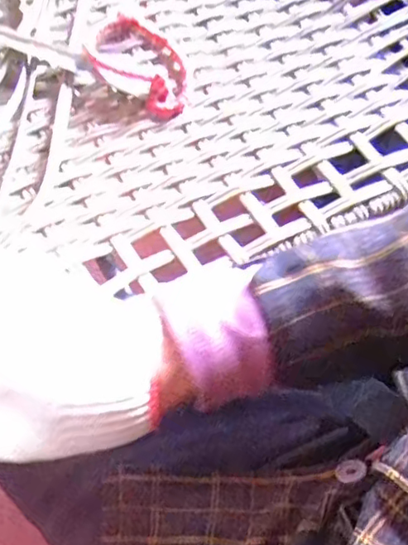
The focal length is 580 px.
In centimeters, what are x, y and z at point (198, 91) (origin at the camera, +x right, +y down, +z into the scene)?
(-0.4, -12.1, 40.4)

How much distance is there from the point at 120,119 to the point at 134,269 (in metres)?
0.118

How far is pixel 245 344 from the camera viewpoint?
0.877ft

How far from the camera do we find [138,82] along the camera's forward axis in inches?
15.37

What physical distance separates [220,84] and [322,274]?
19.0 cm

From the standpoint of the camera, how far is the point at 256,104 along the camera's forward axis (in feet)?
1.312

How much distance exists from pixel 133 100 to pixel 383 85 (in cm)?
17.0

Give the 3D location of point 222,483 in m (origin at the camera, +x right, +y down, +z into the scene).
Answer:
(0.012, 0.137, 0.371)

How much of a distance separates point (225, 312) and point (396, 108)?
0.691 ft

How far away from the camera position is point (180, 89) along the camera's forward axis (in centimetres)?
40.1

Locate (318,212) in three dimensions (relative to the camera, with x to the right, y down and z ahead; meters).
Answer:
(0.068, -0.035, 0.353)

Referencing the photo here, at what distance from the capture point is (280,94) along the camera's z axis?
40.6cm

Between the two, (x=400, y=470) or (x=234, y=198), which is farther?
(x=234, y=198)

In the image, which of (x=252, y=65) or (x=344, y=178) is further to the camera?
(x=252, y=65)

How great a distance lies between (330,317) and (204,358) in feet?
0.205

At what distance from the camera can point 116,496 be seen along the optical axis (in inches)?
14.79

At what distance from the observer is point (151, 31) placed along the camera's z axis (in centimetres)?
43.1

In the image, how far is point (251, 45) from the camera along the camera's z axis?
0.432 m

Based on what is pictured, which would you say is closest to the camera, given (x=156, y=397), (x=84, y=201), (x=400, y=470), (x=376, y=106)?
(x=400, y=470)

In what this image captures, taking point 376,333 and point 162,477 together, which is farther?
point 162,477

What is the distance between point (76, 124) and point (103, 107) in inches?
0.91

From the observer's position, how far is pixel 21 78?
1.311 ft

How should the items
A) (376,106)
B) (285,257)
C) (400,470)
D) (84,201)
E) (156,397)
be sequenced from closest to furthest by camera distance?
(400,470)
(156,397)
(285,257)
(84,201)
(376,106)
